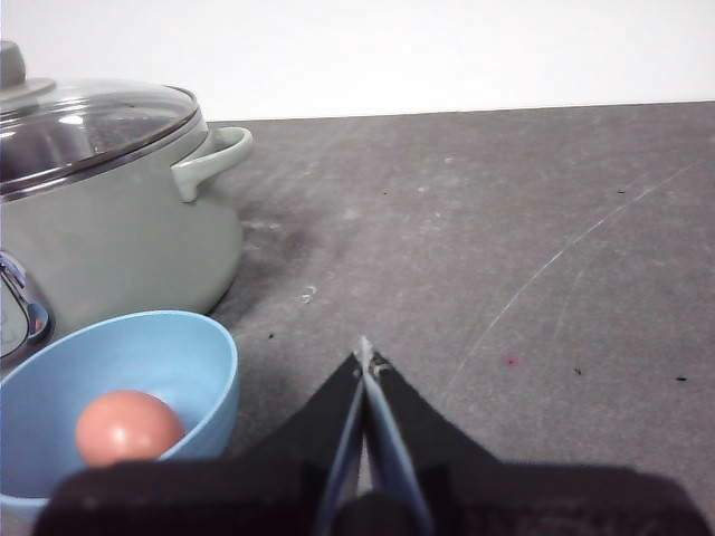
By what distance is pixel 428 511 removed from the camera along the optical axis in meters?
0.07

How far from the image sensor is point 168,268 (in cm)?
31.1

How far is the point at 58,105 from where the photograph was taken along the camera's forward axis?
345 millimetres

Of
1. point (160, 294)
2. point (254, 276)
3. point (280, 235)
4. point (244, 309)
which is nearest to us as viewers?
point (160, 294)

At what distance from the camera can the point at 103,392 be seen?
282 millimetres

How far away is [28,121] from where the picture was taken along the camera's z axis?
1.074 ft

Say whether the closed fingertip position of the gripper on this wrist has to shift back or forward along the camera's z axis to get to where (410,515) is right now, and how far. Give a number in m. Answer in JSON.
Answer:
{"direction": "back", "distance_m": 0.057}

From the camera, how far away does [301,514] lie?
0.183 feet

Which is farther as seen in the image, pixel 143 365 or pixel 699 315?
pixel 699 315

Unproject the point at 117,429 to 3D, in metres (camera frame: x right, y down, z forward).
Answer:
(-0.116, 0.076, 0.236)

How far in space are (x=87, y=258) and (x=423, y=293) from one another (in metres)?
0.22

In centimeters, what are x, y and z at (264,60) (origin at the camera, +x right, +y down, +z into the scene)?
(-15.7, -31.7, 77.7)

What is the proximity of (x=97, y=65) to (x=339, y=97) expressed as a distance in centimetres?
41.8

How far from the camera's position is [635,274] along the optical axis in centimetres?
36.0

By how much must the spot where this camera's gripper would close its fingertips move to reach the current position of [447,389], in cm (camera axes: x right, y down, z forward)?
(4.6, 4.4, 15.5)

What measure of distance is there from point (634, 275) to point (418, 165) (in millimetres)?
286

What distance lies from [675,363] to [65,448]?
0.33 m

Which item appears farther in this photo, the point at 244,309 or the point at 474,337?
the point at 244,309

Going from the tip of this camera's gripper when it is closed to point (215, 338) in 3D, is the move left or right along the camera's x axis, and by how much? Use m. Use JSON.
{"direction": "left", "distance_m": 0.082}

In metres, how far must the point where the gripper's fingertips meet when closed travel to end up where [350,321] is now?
0.22

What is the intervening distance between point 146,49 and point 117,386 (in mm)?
702

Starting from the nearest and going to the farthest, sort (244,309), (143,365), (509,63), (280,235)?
(143,365), (244,309), (280,235), (509,63)

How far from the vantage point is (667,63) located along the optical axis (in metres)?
0.65

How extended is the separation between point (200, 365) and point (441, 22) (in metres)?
0.59

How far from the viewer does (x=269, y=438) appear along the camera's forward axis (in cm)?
8.6

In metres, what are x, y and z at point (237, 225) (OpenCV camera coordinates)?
(-0.099, -0.032, 0.388)

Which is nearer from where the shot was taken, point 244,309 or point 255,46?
point 244,309
